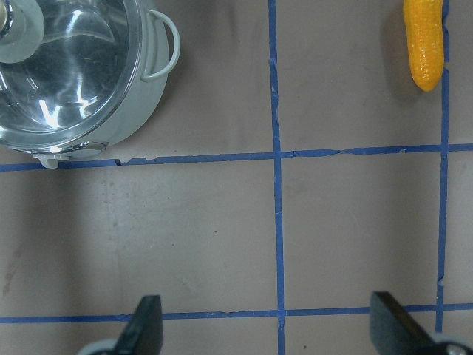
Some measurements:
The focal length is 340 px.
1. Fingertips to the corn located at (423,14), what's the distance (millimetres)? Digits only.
435
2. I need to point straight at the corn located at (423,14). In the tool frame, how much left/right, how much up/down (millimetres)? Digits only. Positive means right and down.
220, -238
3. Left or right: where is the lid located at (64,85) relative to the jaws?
left
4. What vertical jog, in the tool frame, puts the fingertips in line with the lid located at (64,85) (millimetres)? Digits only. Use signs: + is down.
-145
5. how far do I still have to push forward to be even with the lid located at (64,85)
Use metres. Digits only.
0.261
